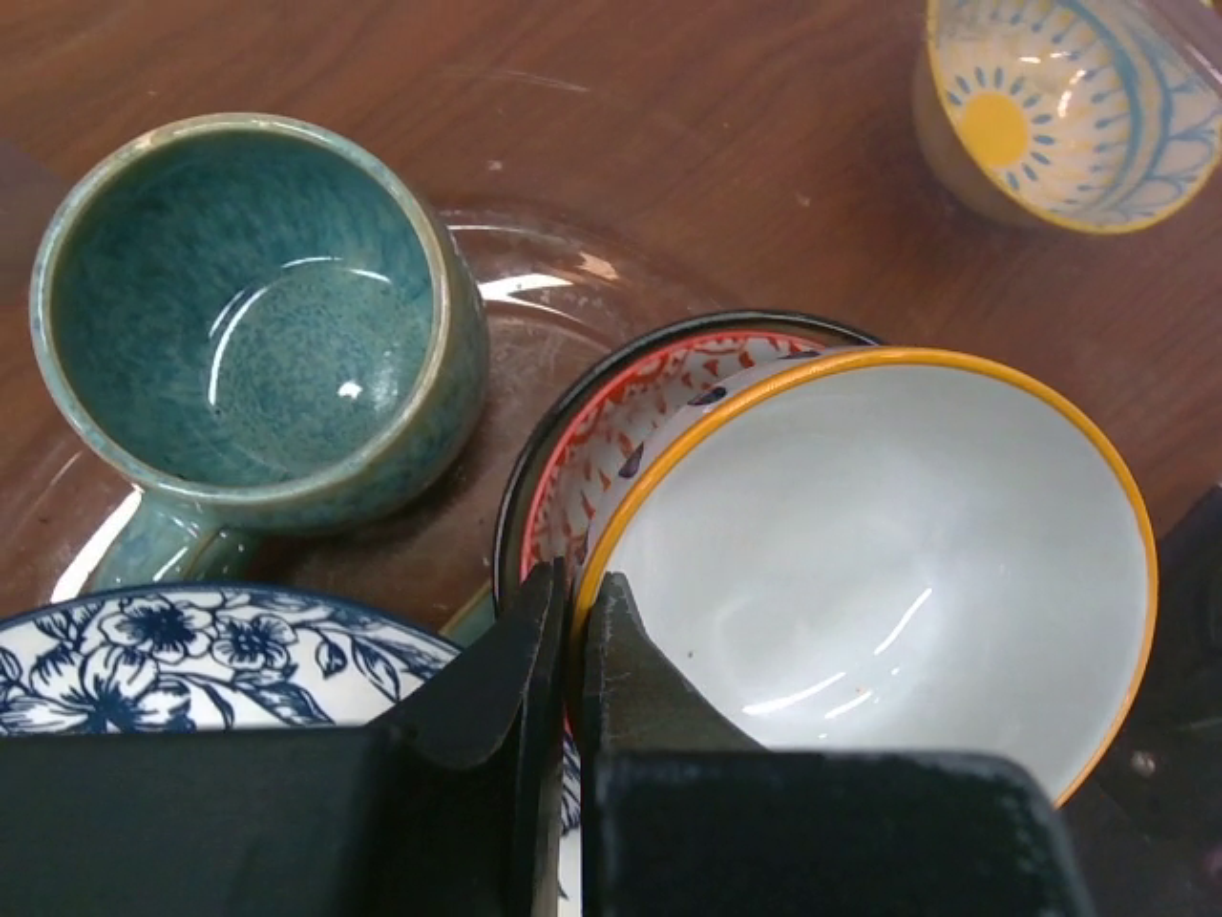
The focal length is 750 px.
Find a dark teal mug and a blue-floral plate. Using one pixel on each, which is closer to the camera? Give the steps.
Dark teal mug: pixel (260, 329), depth ≈ 23.9 cm
Blue-floral plate: pixel (188, 658), depth ≈ 16.9 cm
Compare the depths: 16.9 < 23.9
Answer: blue-floral plate
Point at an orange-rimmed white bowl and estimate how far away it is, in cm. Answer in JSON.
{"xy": [961, 593], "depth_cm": 16.9}
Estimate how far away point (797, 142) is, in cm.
29.5
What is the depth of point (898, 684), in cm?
17.5
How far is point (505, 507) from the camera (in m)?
0.18
